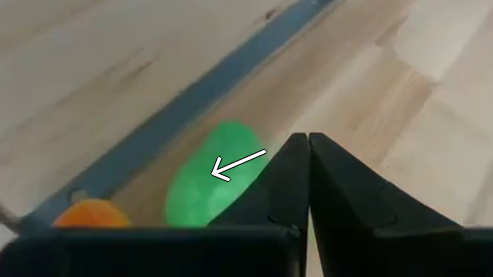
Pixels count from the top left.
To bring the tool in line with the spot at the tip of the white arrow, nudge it left.
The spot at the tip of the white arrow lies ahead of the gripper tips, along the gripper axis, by 35 millimetres.
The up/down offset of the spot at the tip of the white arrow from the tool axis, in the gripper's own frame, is 32 millimetres down.
